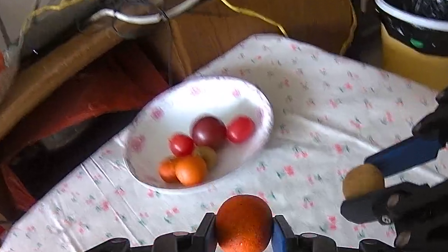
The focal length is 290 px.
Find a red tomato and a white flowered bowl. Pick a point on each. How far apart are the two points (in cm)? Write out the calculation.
Red tomato: at (241, 128), depth ≈ 30.3 cm
White flowered bowl: at (170, 114), depth ≈ 36.6 cm
Gap in the image plane ≈ 9.7 cm
Depth gap = 36.6 − 30.3 = 6.3 cm
Distance = √(gap in the image plane² + depth gap²) = √(9.7² + 6.3²) = 11.6 cm
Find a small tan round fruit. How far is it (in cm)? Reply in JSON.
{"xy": [364, 179], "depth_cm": 15.7}
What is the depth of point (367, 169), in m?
0.161
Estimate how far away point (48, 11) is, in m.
0.414
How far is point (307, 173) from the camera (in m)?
0.284
